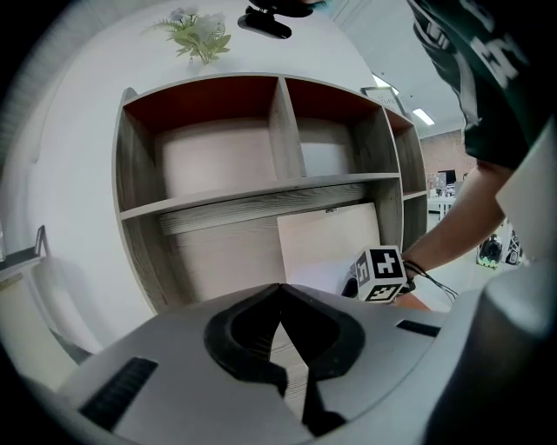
[request] Depth of pixel (269, 222) from the viewer? [mm] Return JSON.
[reply] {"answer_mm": 316}
[request] How far is pixel (319, 167) from where the picture was taken? [mm] Return JSON.
[reply] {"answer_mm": 350}
[request] Q: distance between pixel (370, 218) and pixel (272, 268)? [mm] Return JSON.
[reply] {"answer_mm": 348}
[request] How far is pixel (284, 233) away from pixel (319, 167)? [mm] Return JSON.
[reply] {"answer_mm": 213}
[request] Is it pixel (370, 218) or pixel (272, 268) that's farther from the camera? Return JSON.
[reply] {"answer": "pixel (370, 218)"}
[request] depth of pixel (306, 156)
[mm] Return JSON.
[reply] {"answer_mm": 335}
